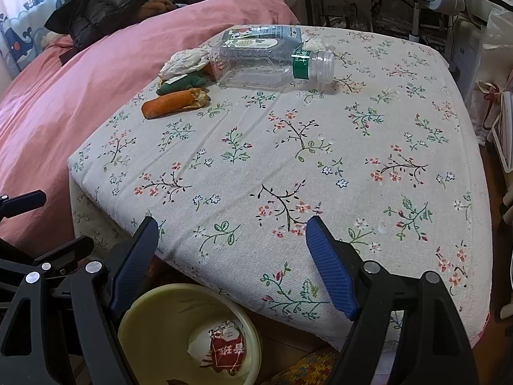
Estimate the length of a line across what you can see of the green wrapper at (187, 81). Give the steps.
Real size ≈ 6.8 cm
Endpoints: (158, 87), (206, 78)
Size in the image = √((206 − 158)² + (87 − 78)²) = 49 px
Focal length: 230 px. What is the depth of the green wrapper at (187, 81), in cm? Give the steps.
Distance from the camera = focal length × real size / size in the image = 230 × 6.8 / 49 = 31.9 cm
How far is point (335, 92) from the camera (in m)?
0.261
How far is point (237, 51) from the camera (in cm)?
27.9
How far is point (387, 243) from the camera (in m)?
0.126
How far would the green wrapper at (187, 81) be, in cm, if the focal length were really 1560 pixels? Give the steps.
Distance from the camera = focal length × real size / size in the image = 1560 × 6.8 / 49 = 216.5 cm
